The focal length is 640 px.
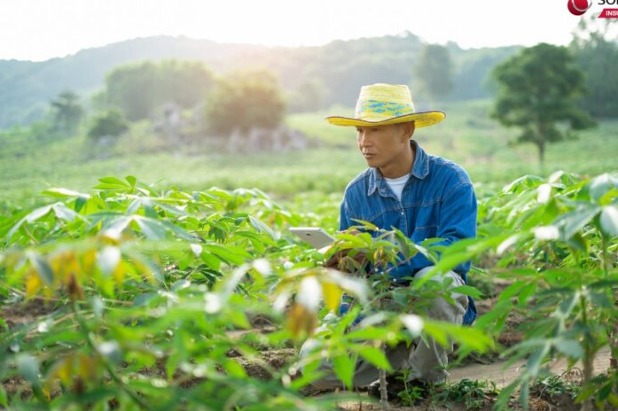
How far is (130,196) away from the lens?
2.16 metres

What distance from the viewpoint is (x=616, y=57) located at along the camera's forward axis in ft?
129

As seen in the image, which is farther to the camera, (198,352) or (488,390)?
(488,390)

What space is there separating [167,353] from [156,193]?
106 centimetres

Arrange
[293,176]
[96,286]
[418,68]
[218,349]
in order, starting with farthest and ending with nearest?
1. [418,68]
2. [293,176]
3. [96,286]
4. [218,349]

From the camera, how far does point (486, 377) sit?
292 centimetres

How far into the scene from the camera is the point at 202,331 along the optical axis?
169 centimetres

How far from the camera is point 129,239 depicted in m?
1.62

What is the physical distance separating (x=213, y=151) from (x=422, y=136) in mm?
14170

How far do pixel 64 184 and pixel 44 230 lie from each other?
64.3ft

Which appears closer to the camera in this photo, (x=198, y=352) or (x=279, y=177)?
(x=198, y=352)

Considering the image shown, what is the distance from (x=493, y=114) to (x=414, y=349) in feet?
92.8

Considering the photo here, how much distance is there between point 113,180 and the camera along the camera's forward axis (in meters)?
2.29

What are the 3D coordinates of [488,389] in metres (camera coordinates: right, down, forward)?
(0.77, 0.79, 2.74)

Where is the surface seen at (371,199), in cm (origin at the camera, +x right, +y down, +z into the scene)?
(30, -3, 311)

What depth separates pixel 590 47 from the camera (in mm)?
40531

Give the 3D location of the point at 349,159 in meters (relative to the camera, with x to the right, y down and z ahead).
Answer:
(2.17, -2.43, 34.00)

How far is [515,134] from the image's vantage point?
46.4m

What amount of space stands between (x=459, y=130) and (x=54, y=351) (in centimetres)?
4937

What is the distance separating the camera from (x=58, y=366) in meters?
1.22

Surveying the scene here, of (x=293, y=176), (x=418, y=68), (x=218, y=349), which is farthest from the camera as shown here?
(x=418, y=68)

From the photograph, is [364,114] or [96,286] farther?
[364,114]

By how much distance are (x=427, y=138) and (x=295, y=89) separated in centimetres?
3869
